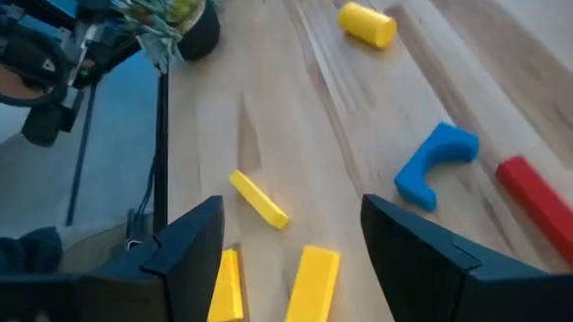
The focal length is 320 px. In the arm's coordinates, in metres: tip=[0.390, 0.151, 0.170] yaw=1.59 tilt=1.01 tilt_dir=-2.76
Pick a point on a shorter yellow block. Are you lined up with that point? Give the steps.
Shorter yellow block: at (317, 271)
Spot straight below the gripper: (392, 284)
Gap right in the image ≈ -0.054 m
Gap up in the image ≈ 0.011 m
Image right, in the arm's axes = (cos(yaw), sin(yaw)) = (cos(1.59), sin(1.59)) = (-0.019, 1.000)
Image up, in the arm's axes = (-sin(yaw), cos(yaw)) = (-1.000, -0.019)
Move = gap right × image right + gap up × image up = -0.054 × (-0.019, 1.000) + 0.011 × (-1.000, -0.019) = (-0.010, -0.054) m
New position = tip + move = (0.390, 0.151) + (-0.010, -0.054) = (0.380, 0.097) m
Length of the move = √((-0.010)² + (-0.054)²) = 0.055 m
Lined up (within 0.02 m)? 0.055 ≥ 0.02, so no
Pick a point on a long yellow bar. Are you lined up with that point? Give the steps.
Long yellow bar: at (265, 207)
Spot straight below the gripper: (392, 284)
Gap right in the image ≈ -0.095 m
Gap up in the image ≈ 0.070 m
Image right, in the arm's axes = (cos(yaw), sin(yaw)) = (cos(1.59), sin(1.59)) = (-0.019, 1.000)
Image up, in the arm's axes = (-sin(yaw), cos(yaw)) = (-1.000, -0.019)
Move = gap right × image right + gap up × image up = -0.095 × (-0.019, 1.000) + 0.070 × (-1.000, -0.019) = (-0.068, -0.096) m
New position = tip + move = (0.390, 0.151) + (-0.068, -0.096) = (0.322, 0.055) m
Length of the move = √((-0.068)² + (-0.096)²) = 0.118 m
Lined up (within 0.02 m)? 0.118 ≥ 0.02, so no
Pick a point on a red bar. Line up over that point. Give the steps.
Red bar: at (548, 210)
Spot straight below the gripper: (392, 284)
Gap right in the image ≈ 0.104 m
Gap up in the image ≈ 0.031 m
Image right, in the arm's axes = (cos(yaw), sin(yaw)) = (cos(1.59), sin(1.59)) = (-0.019, 1.000)
Image up, in the arm's axes = (-sin(yaw), cos(yaw)) = (-1.000, -0.019)
Move = gap right × image right + gap up × image up = 0.104 × (-0.019, 1.000) + 0.031 × (-1.000, -0.019) = (-0.033, 0.103) m
New position = tip + move = (0.390, 0.151) + (-0.033, 0.103) = (0.357, 0.254) m
Length of the move = √((-0.033)² + 0.103²) = 0.108 m
Lined up before moving (within 0.02 m)? 0.108 ≥ 0.02, so no
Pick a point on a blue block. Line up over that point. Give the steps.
Blue block: at (450, 146)
Spot straight below the gripper: (392, 284)
Gap right in the image ≈ 0.064 m
Gap up in the image ≈ 0.088 m
Image right, in the arm's axes = (cos(yaw), sin(yaw)) = (cos(1.59), sin(1.59)) = (-0.019, 1.000)
Image up, in the arm's axes = (-sin(yaw), cos(yaw)) = (-1.000, -0.019)
Move = gap right × image right + gap up × image up = 0.064 × (-0.019, 1.000) + 0.088 × (-1.000, -0.019) = (-0.089, 0.062) m
New position = tip + move = (0.390, 0.151) + (-0.089, 0.062) = (0.301, 0.213) m
Length of the move = √((-0.089)² + 0.062²) = 0.108 m
Lined up before moving (within 0.02 m)? 0.108 ≥ 0.02, so no
